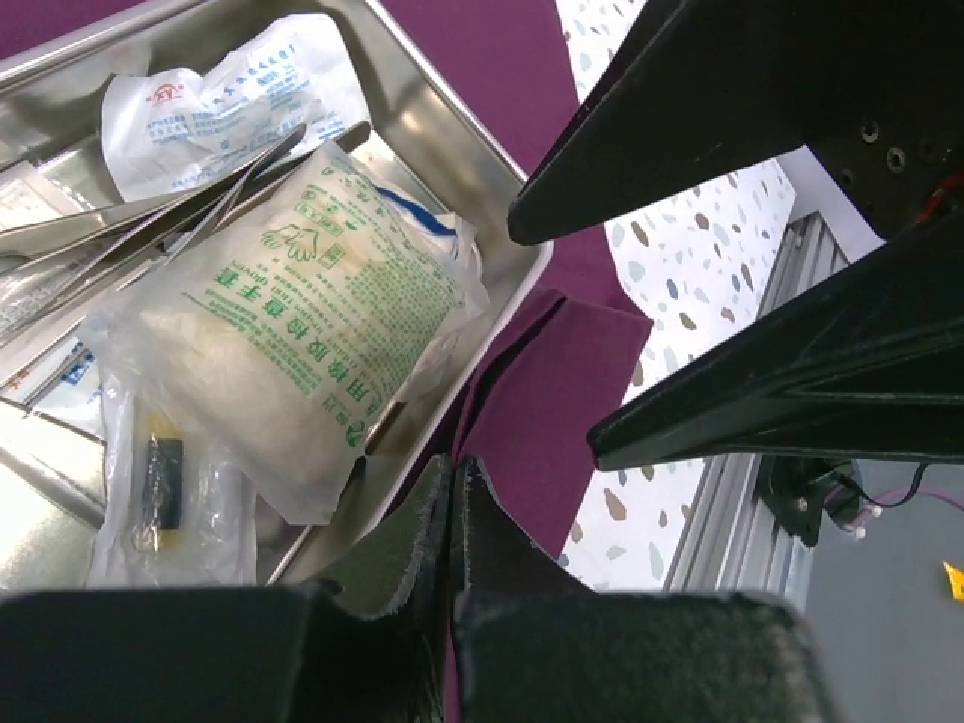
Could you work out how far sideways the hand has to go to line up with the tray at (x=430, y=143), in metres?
From here, 0.020 m left.
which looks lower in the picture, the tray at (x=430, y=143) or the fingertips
In the picture, the fingertips appear lower than the tray at (x=430, y=143).
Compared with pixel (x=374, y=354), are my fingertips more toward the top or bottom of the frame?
The fingertips are closer to the bottom edge than pixel (x=374, y=354).
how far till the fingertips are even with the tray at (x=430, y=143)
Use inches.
About 7.4 in.
